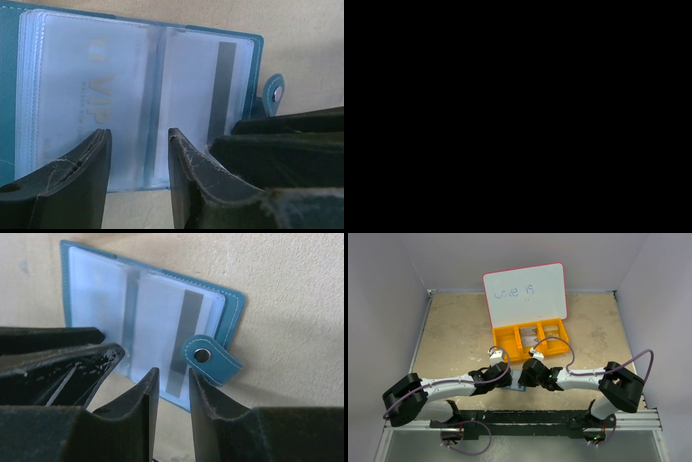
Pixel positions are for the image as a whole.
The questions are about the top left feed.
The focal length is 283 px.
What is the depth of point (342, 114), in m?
0.141
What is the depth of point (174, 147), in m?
0.113
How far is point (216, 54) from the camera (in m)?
0.179
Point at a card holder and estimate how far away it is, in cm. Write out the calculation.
Location: (133, 92)
Edges: (125, 191), (127, 18)
Size in pixels = sqrt((127 - 125)^2 + (191 - 18)^2) = 173 px
Physical size ≈ 10.4 cm
Depth = focal length * physical size / size in pixels = 283 * 10.4 / 173 = 17.0 cm
